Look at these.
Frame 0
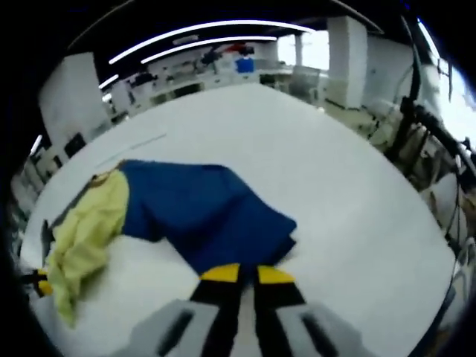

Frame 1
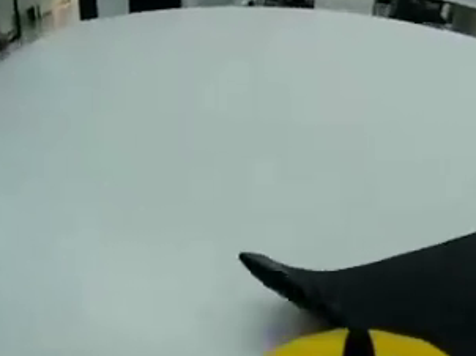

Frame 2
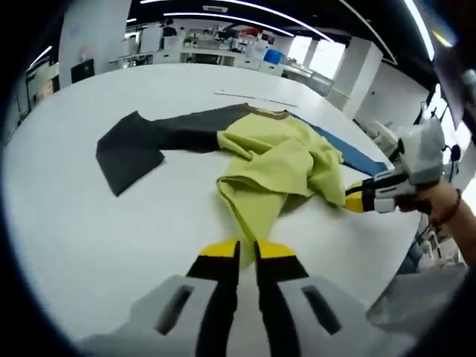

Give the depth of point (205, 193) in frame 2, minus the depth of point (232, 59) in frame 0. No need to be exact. -1449 mm
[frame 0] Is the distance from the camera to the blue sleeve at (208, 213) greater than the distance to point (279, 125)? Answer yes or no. no
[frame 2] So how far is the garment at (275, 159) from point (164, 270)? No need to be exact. 183 mm
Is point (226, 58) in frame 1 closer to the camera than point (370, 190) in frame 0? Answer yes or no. no
